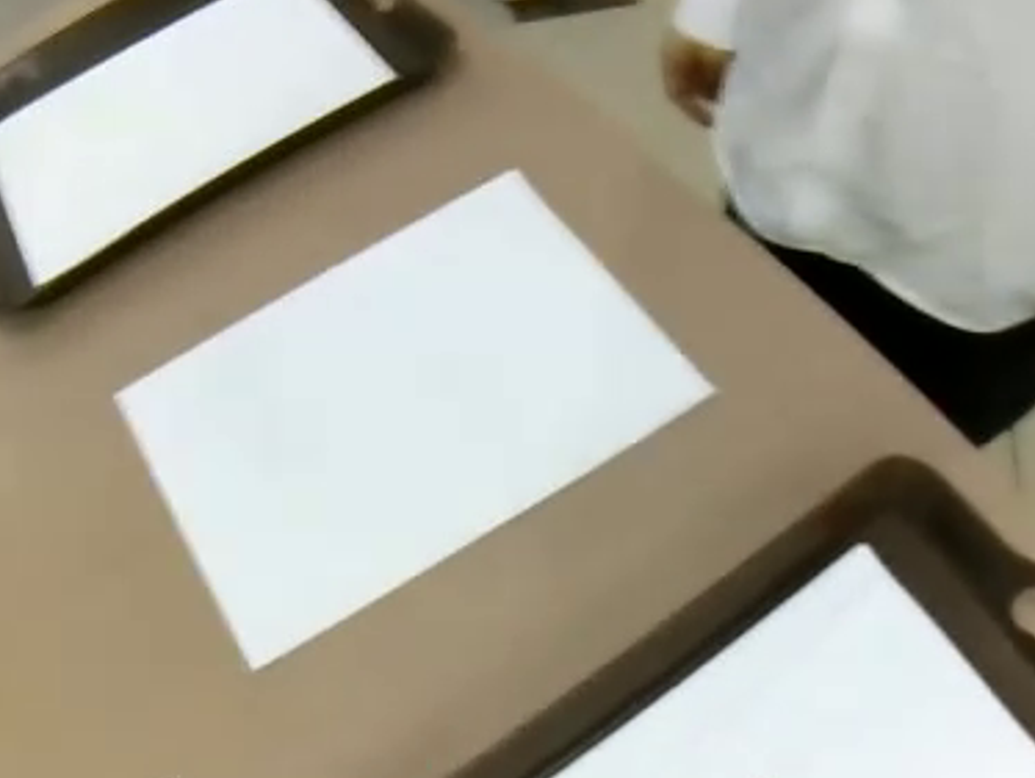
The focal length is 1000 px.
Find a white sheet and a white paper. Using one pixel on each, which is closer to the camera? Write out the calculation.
White sheet: at (167, 114), depth ~ 69.9 cm
White paper: at (433, 389), depth ~ 57.0 cm
Depths: 57.0 < 69.9
Closer: white paper
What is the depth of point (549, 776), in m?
0.463
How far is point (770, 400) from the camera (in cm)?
54.1
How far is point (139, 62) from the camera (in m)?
0.735
